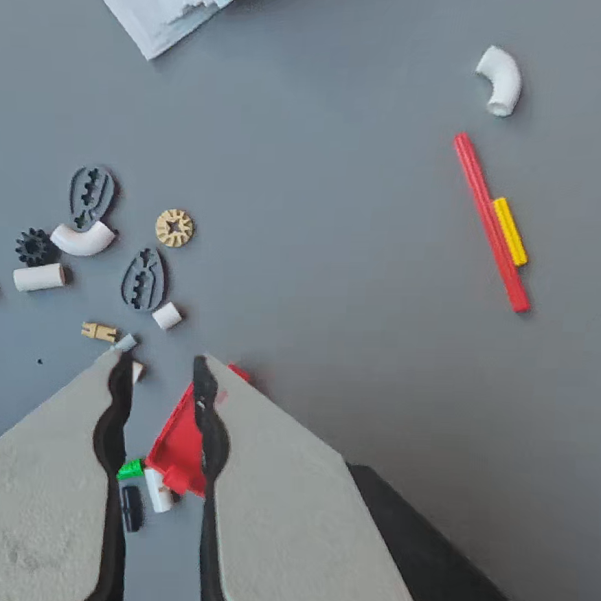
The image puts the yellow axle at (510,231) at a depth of 8.6 in.
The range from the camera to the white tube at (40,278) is 7.0 in.
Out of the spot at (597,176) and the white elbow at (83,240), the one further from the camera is the spot at (597,176).
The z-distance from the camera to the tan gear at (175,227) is 7.8 in.
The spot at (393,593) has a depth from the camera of 2.8 in.
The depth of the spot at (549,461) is 8.6 in.
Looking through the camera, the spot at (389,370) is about 8.2 in away.
